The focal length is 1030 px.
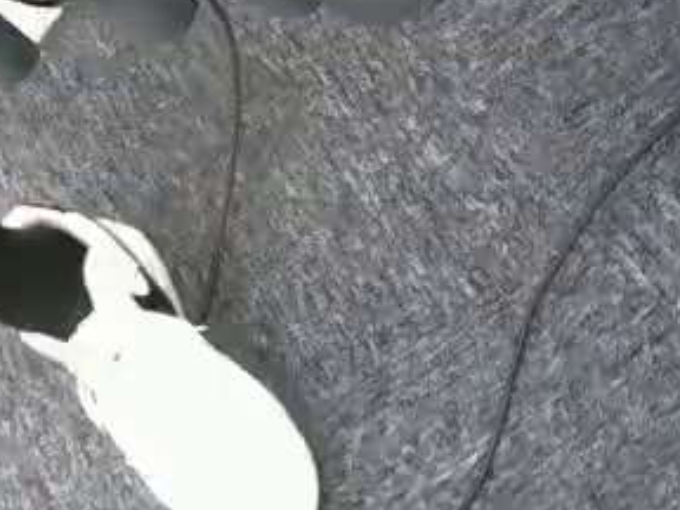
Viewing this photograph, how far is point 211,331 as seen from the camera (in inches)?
28.05

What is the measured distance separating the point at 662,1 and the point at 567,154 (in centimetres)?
10.5

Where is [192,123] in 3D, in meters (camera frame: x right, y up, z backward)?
(-0.111, 0.098, -0.762)

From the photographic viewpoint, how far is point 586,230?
0.641 m

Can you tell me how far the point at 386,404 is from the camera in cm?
65.6

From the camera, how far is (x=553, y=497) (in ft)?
1.996

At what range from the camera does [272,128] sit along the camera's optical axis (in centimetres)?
73.6

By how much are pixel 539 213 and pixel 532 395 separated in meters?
0.109

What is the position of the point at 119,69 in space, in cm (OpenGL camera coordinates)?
(-17.5, 14.8, -80.2)

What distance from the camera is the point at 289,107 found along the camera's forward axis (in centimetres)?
73.6

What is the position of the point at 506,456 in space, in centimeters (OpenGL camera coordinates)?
(9.1, -11.6, -62.3)

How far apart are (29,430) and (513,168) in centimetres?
39.7

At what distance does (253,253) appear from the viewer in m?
0.716

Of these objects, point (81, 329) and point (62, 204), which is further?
point (62, 204)

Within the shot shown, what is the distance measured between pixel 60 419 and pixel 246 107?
27.0 centimetres

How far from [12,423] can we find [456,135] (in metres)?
0.393

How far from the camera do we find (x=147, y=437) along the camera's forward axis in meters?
0.656

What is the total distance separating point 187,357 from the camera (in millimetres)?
653

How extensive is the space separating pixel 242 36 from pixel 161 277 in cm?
19.2
